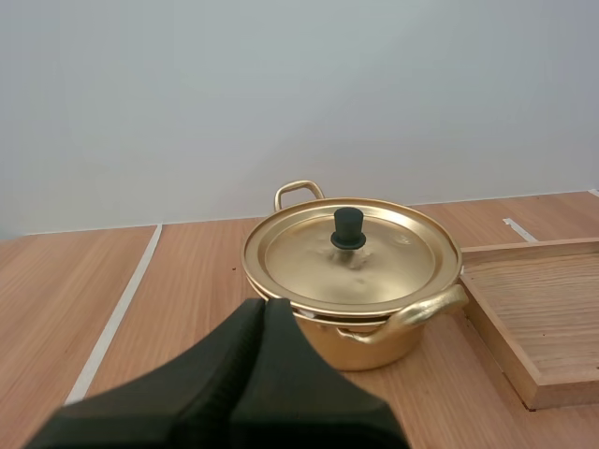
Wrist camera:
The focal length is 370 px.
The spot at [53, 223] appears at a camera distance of 0.476 m.
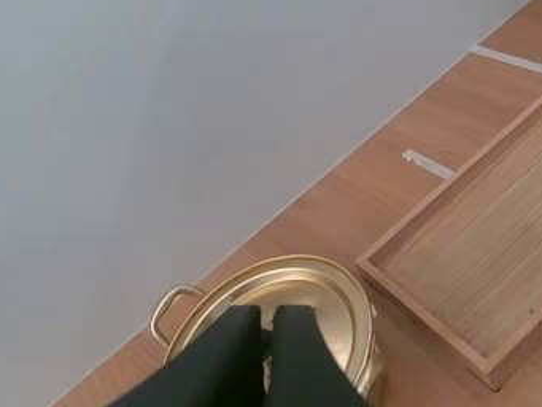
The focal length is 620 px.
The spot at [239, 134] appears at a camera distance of 0.597 m.
